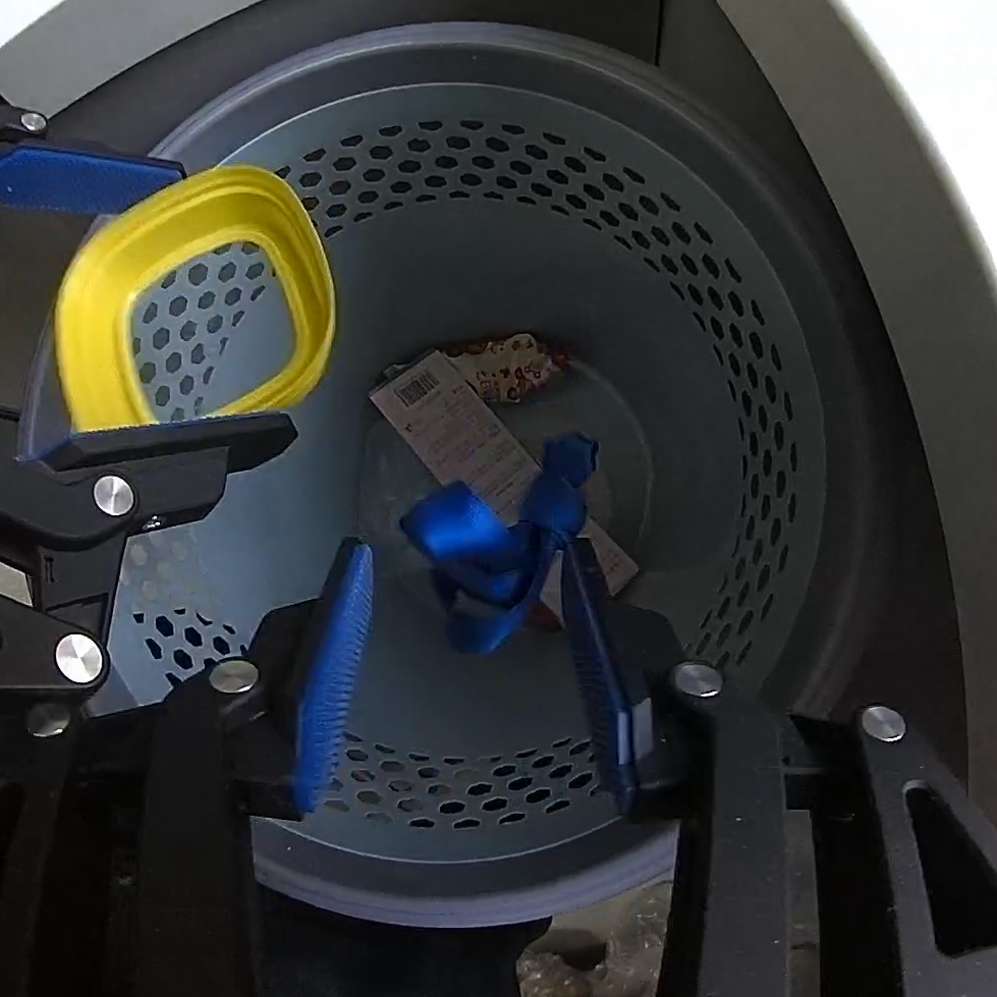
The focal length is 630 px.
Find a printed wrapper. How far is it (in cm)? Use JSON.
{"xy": [513, 357], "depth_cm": 38.6}
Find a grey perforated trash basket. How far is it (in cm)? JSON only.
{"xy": [756, 291], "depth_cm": 16.6}
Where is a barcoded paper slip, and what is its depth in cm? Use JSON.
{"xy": [461, 424], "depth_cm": 37.7}
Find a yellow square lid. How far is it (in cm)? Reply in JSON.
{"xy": [197, 324], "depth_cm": 24.1}
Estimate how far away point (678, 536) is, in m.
0.304
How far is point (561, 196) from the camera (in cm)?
22.5
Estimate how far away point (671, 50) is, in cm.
19.4
